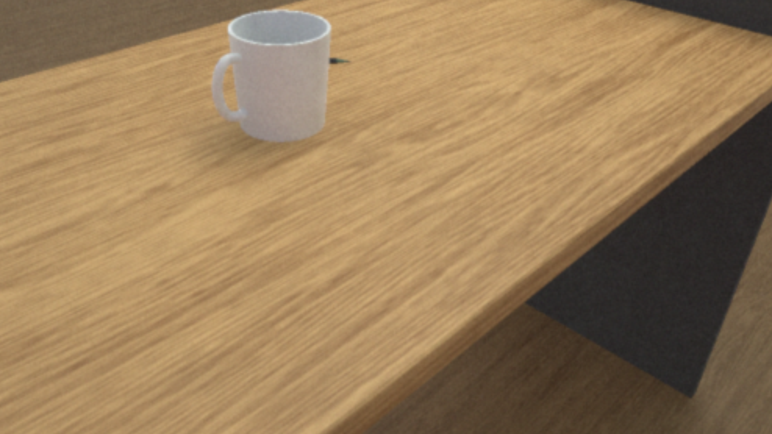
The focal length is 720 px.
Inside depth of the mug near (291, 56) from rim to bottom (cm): 9.6
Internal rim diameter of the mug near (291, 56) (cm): 9.2
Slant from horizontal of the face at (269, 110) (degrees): 86
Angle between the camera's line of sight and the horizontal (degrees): 34
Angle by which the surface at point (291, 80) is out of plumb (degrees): 3
